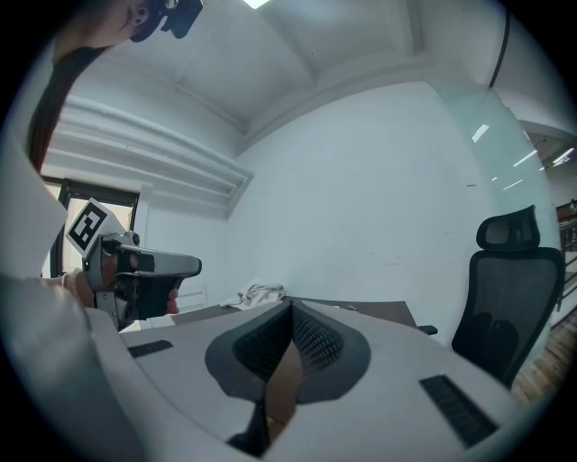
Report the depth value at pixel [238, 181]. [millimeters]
1850 millimeters
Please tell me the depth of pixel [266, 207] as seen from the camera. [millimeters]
1507 millimeters
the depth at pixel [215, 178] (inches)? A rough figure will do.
68 inches
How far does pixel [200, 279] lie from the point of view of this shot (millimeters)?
1488 millimeters
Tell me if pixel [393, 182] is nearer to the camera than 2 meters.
Yes
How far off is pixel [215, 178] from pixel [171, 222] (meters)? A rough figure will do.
0.83 meters
